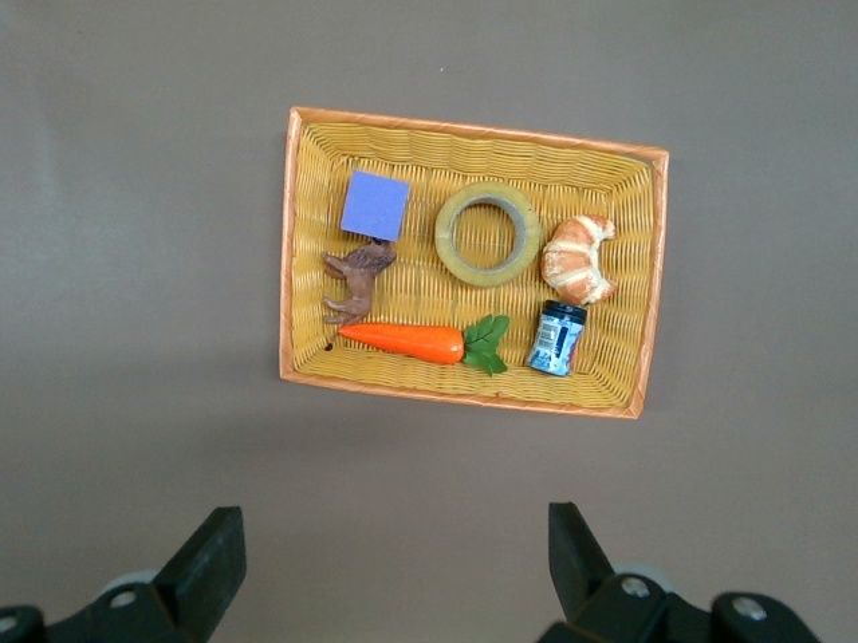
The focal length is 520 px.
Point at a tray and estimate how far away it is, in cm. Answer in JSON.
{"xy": [469, 130], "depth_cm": 51.9}
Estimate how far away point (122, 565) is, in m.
0.62
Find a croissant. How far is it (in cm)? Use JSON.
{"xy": [579, 259], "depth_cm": 55.6}
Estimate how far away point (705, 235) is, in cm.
60.0
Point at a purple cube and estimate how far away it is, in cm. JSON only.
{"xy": [374, 205], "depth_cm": 52.8}
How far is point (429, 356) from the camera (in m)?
0.58
